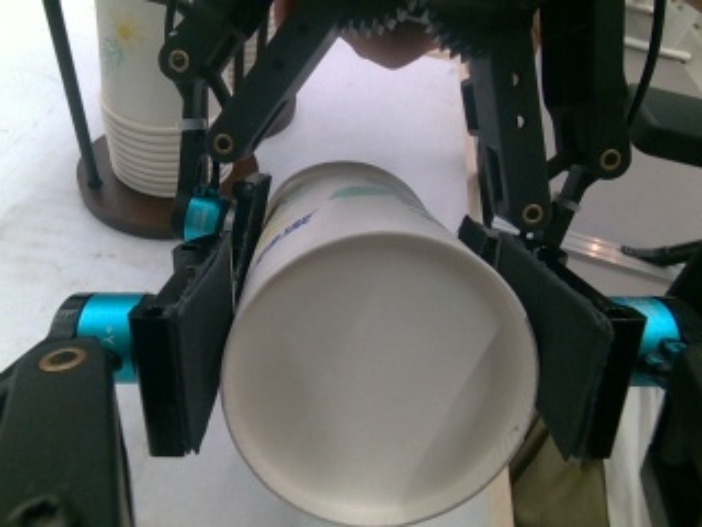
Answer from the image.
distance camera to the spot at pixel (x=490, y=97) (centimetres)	11.9
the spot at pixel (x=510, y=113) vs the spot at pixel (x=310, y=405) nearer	spot at pixel (x=310, y=405)
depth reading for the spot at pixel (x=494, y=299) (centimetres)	7.7
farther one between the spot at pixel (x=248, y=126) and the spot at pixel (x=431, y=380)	spot at pixel (x=248, y=126)
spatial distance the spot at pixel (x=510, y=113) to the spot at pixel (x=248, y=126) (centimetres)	6.4
